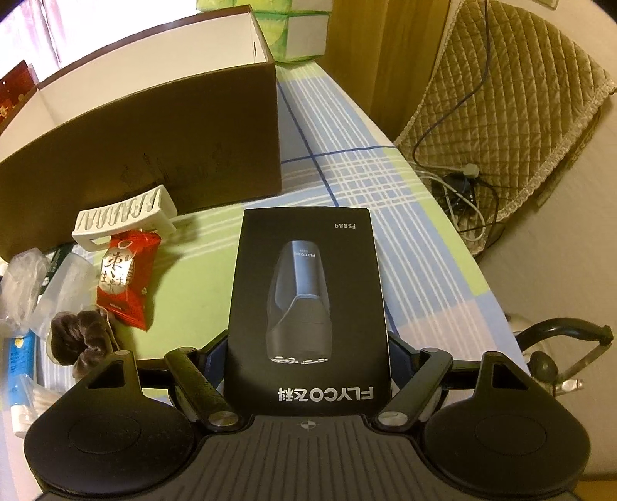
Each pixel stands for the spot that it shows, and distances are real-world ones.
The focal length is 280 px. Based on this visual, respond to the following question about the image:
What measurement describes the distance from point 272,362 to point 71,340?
0.493 feet

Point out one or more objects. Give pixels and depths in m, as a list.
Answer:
- green pack [292, 30]: 0.309 m
- brown scrunchie [80, 335]: 0.144 m
- white ribbed rack [123, 219]: 0.178 m
- red snack packet [125, 269]: 0.169 m
- black shaver box [306, 292]: 0.116 m

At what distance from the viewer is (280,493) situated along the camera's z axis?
0.037 meters

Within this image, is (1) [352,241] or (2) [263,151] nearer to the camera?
(1) [352,241]

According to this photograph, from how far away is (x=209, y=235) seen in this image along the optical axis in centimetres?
21.8

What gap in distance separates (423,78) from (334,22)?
0.354m

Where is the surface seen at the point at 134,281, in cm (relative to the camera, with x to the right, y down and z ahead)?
(-12.0, 1.0, 17.5)

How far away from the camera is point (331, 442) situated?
50 millimetres

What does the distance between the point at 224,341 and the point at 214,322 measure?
2.92 inches

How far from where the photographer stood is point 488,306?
189 millimetres

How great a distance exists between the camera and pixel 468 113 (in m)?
0.543

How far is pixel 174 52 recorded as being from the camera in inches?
10.66

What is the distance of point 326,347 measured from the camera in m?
0.108

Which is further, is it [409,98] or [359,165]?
[409,98]

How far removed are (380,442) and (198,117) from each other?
18.4 centimetres

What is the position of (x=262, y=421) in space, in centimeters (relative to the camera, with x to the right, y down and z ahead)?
(-1.0, 3.4, 5.7)

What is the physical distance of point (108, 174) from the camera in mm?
165

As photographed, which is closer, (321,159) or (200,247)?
(200,247)
